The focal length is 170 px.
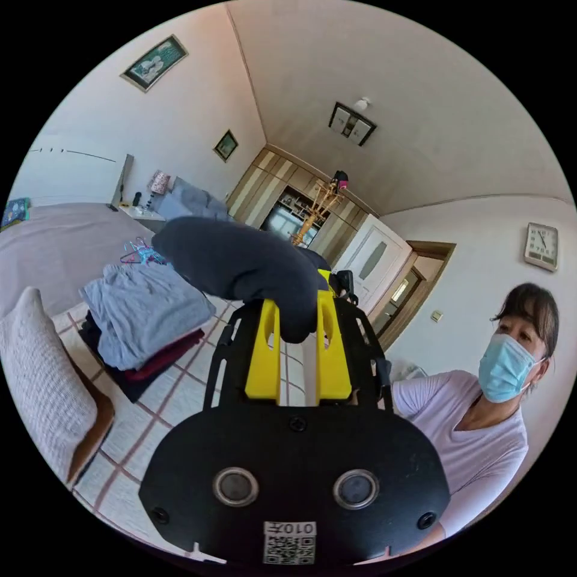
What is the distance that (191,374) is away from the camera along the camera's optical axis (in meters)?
0.524

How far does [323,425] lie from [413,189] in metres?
3.743

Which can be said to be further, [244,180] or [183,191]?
[244,180]

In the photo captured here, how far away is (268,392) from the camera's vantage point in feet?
0.205

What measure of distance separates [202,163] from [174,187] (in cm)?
83.0

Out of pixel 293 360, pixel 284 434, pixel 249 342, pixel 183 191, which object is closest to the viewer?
pixel 284 434

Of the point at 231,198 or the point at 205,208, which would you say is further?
the point at 231,198

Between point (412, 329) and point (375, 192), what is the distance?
10.709 ft

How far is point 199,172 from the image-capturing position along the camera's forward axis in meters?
2.333

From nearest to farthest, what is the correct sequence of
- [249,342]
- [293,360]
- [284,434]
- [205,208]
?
[284,434], [249,342], [293,360], [205,208]

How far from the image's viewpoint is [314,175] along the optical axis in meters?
3.723

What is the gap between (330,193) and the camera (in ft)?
5.816

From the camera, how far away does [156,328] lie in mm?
346

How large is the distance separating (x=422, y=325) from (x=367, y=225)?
178.2cm

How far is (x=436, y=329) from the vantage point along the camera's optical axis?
1.368 m

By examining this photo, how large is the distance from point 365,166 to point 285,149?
7.462ft

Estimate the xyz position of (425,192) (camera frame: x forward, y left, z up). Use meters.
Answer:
(2.073, -2.392, 1.829)

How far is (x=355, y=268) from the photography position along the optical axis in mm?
2720

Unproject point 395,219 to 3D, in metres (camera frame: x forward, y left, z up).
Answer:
(3.266, -2.458, 1.761)

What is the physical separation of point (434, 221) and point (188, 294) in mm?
3302

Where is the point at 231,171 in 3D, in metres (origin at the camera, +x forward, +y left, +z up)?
(3.184, 1.387, 2.892)

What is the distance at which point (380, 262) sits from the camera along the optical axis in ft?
8.621

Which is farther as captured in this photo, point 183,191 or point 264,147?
point 264,147
